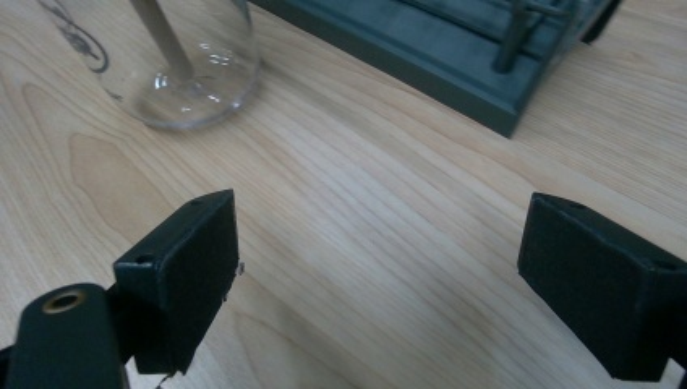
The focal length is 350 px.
The real-world distance between the spot at (x=616, y=310) and the spot at (x=38, y=25) is approximately 32.4 cm.
Between the basket @ (x=478, y=57) and the spot at (x=289, y=271), the one that lies farther from the camera is the basket @ (x=478, y=57).
The range from the camera to the spot at (x=38, y=25) is 22.6 cm.
